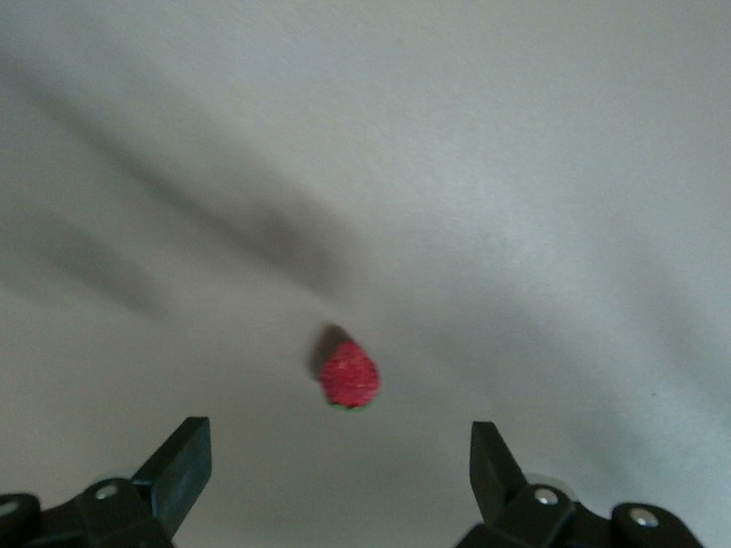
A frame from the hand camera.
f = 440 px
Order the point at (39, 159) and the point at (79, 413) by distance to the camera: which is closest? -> point at (39, 159)
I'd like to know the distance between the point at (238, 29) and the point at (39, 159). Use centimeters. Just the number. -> 9.7
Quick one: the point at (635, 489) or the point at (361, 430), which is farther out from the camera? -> point at (635, 489)
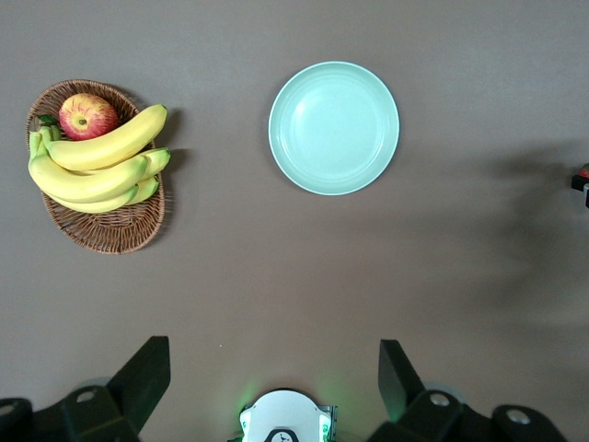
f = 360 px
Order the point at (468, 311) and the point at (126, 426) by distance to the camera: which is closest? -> point at (126, 426)
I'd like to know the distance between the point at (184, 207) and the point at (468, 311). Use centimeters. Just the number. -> 55.0
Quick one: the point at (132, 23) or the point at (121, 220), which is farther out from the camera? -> point at (121, 220)
